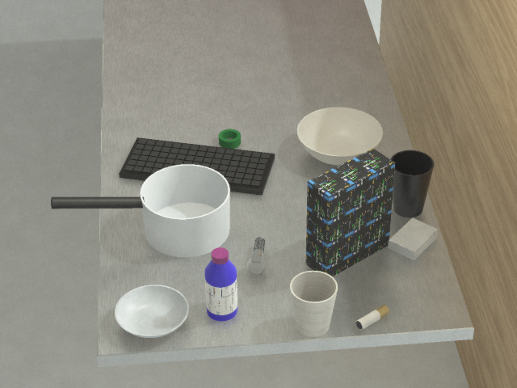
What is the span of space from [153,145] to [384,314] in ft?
2.226

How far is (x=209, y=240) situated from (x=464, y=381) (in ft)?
3.038

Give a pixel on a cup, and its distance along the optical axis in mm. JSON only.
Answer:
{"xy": [411, 182], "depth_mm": 2263}

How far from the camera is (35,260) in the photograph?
10.543 ft

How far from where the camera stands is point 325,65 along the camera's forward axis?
277.5 centimetres

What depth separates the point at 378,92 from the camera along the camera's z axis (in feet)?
8.806

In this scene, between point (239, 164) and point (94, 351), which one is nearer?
point (239, 164)

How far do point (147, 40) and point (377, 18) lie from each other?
1.542 meters

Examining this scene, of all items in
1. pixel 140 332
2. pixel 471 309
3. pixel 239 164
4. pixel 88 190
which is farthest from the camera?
pixel 88 190

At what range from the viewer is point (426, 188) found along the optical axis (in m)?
2.292

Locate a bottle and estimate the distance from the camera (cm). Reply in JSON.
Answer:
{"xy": [220, 286], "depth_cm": 205.6}

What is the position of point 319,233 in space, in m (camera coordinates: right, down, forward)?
(0.110, 0.071, 2.141)

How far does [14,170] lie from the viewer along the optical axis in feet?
11.594

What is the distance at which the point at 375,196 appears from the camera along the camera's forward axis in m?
2.156

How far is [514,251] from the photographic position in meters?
2.371

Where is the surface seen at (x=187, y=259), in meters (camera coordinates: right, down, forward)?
(-0.135, 0.123, 2.240)

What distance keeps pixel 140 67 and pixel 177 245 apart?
688 millimetres

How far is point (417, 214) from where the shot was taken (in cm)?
233.1

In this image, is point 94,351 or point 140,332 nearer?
point 140,332
